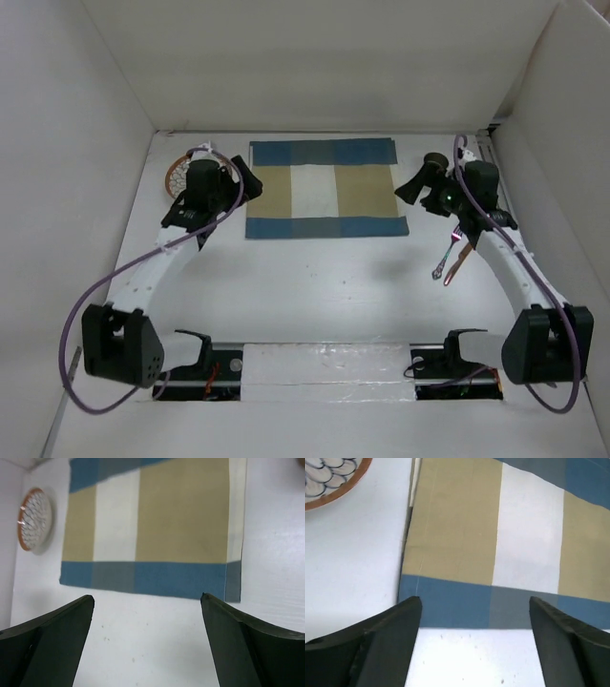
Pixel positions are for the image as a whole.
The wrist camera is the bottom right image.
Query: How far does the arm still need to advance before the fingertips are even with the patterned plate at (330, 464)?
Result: Approx. 15.8 cm.
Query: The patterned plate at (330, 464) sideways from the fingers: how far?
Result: Close to 15.8 cm left.
